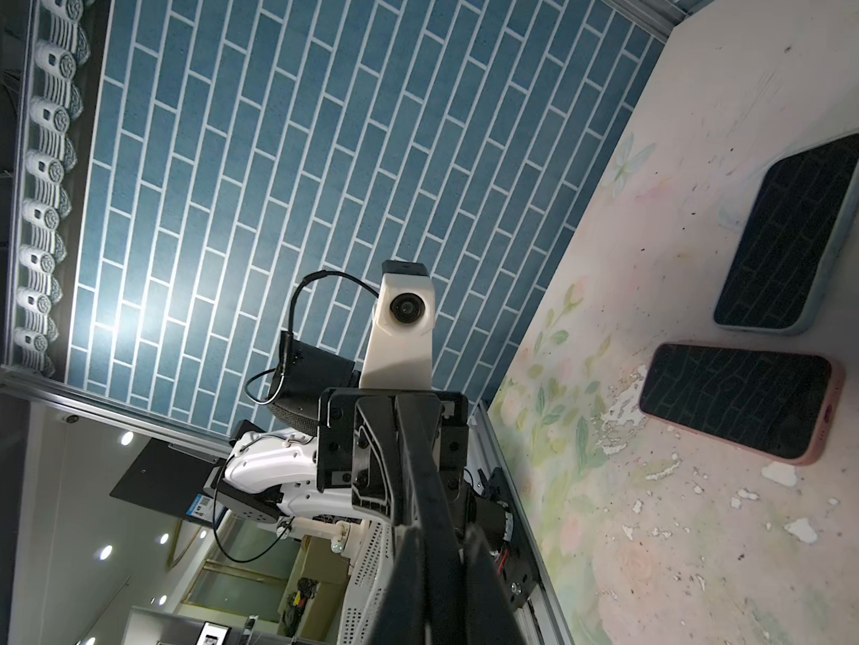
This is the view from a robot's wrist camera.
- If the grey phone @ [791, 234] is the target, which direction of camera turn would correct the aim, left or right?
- right
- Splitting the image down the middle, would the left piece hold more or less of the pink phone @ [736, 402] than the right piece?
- less
